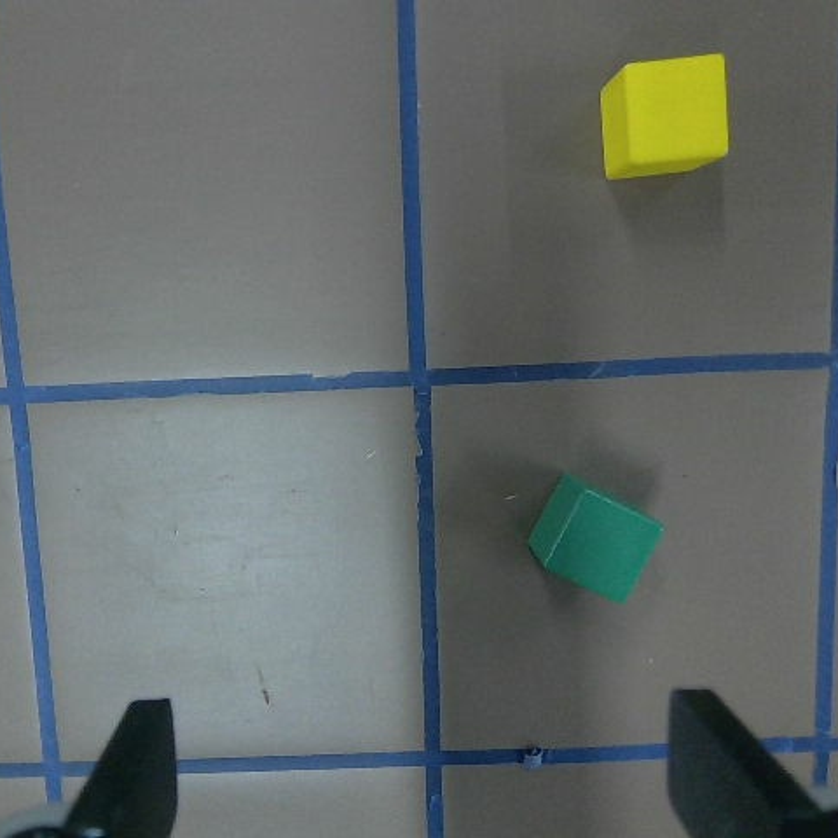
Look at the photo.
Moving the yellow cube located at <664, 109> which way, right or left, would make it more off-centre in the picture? right
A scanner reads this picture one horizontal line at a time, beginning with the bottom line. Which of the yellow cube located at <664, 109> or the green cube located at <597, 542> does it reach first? the green cube
